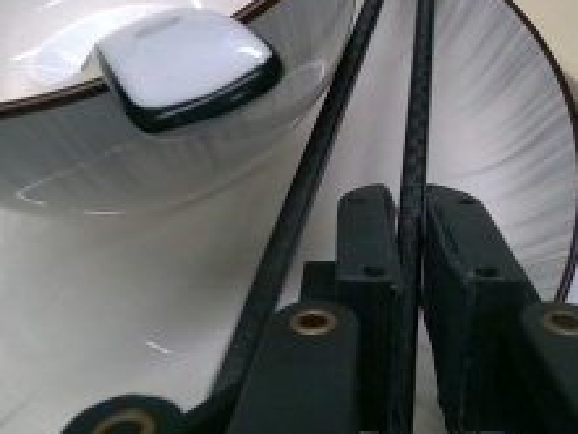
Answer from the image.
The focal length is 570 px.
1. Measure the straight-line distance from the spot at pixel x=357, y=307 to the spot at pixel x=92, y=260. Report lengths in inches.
about 3.9 inches
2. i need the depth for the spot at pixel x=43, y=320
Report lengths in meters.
about 0.147 meters
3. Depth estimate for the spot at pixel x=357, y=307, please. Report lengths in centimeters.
about 7.6 centimeters
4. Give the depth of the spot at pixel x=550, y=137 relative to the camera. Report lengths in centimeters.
about 12.3 centimeters
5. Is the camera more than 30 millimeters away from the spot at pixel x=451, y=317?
yes
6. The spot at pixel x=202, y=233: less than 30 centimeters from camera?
yes
